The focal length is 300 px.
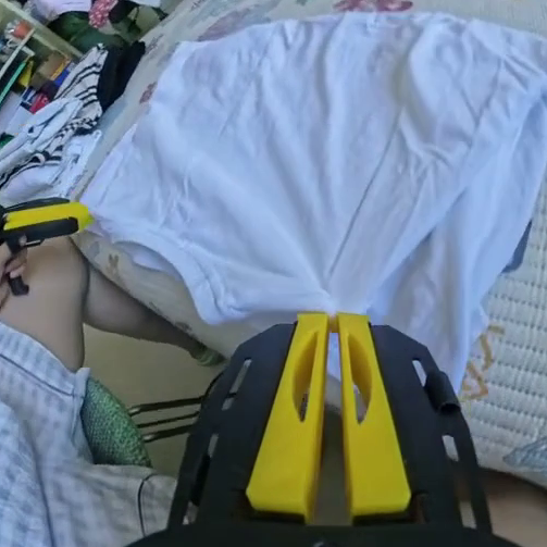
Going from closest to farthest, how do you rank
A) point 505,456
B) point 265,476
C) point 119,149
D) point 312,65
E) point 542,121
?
point 265,476 < point 505,456 < point 542,121 < point 312,65 < point 119,149

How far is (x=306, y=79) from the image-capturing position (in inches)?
10.43

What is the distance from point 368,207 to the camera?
19.3cm

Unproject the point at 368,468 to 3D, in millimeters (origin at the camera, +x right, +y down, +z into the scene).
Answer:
(20, 43, 56)

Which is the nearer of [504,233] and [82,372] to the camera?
[504,233]

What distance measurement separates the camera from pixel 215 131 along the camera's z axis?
0.315 metres

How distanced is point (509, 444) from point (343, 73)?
318mm

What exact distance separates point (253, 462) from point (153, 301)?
322mm

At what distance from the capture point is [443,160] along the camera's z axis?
17.6 centimetres

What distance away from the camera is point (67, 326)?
39.8cm

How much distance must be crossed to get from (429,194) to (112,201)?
38.6cm

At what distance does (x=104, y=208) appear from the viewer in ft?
1.297

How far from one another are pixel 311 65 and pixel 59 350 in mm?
453

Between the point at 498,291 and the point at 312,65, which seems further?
the point at 312,65

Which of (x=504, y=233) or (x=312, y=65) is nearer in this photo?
(x=504, y=233)

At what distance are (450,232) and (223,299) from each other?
15.9cm

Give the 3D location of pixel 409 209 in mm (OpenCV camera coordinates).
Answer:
(82, -42, 175)

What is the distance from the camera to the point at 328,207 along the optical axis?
0.686 feet

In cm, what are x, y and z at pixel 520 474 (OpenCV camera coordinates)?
(15.6, 12.7, 12.3)

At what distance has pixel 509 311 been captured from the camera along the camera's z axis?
5.59 inches

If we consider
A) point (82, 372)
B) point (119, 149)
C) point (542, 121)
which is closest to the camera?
point (542, 121)

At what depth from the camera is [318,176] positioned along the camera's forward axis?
22.1 cm
